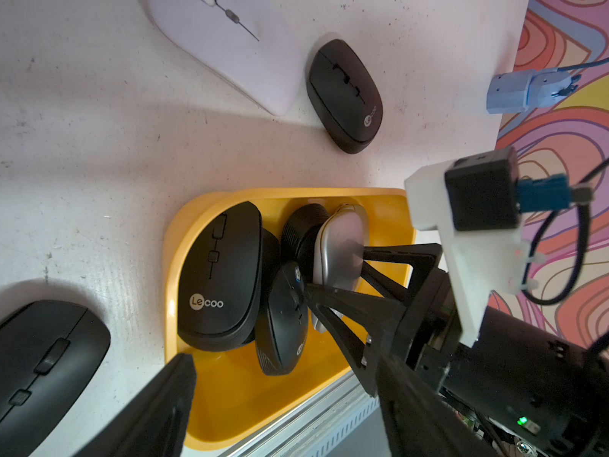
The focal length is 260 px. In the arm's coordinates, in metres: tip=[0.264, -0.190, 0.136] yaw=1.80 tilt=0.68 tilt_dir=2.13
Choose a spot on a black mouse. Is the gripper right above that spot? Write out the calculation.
Black mouse: pixel (12, 379)
Going straight down, the gripper lands at: (207, 286)
Offset right in the picture: about -0.093 m
Offset up in the picture: about -0.030 m
Picture right, in the arm's axes = (cos(yaw), sin(yaw)) = (cos(1.80), sin(1.80)) = (-0.227, 0.974)
Picture up, in the arm's axes = (-sin(yaw), cos(yaw)) = (-0.974, -0.227)
Move = offset right * picture right + offset up * picture up = -0.093 * (-0.227, 0.974) + (-0.030) * (-0.974, -0.227) = (0.050, -0.084) m
New position = tip + move = (0.264, -0.190) + (0.050, -0.084) = (0.314, -0.274) m
Distance to move = sqrt(0.050^2 + (-0.084)^2) = 0.098 m
Lined up (within 0.02 m)? 0.098 >= 0.02, so no
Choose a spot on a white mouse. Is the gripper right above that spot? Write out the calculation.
White mouse: pixel (233, 51)
Going straight down, the gripper lands at: (207, 286)
Offset right in the picture: about 0.042 m
Offset up in the picture: about 0.133 m
Picture right, in the arm's axes = (cos(yaw), sin(yaw)) = (cos(1.80), sin(1.80)) = (-0.227, 0.974)
Picture up, in the arm's axes = (-sin(yaw), cos(yaw)) = (-0.974, -0.227)
Move = offset right * picture right + offset up * picture up = 0.042 * (-0.227, 0.974) + 0.133 * (-0.974, -0.227) = (-0.139, 0.011) m
New position = tip + move = (0.264, -0.190) + (-0.139, 0.011) = (0.125, -0.179) m
Distance to move = sqrt((-0.139)^2 + 0.011^2) = 0.139 m
Lined up (within 0.02 m)? 0.139 >= 0.02, so no
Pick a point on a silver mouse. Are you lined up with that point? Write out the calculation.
Silver mouse: pixel (341, 245)
Going straight down, the gripper lands at: (207, 286)
Offset right in the picture: about 0.118 m
Offset up in the picture: about -0.001 m
Picture right, in the arm's axes = (cos(yaw), sin(yaw)) = (cos(1.80), sin(1.80)) = (-0.227, 0.974)
Picture up, in the arm's axes = (-sin(yaw), cos(yaw)) = (-0.974, -0.227)
Move = offset right * picture right + offset up * picture up = 0.118 * (-0.227, 0.974) + (-0.001) * (-0.974, -0.227) = (-0.026, 0.115) m
New position = tip + move = (0.264, -0.190) + (-0.026, 0.115) = (0.238, -0.075) m
Distance to move = sqrt((-0.026)^2 + 0.115^2) = 0.118 m
Lined up (within 0.02 m)? 0.118 >= 0.02, so no
